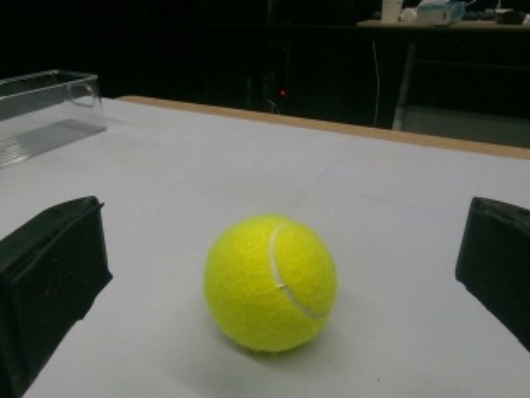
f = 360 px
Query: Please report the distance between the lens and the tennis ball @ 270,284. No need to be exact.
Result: Roughly 15 centimetres.
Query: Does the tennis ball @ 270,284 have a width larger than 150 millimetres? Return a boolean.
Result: False
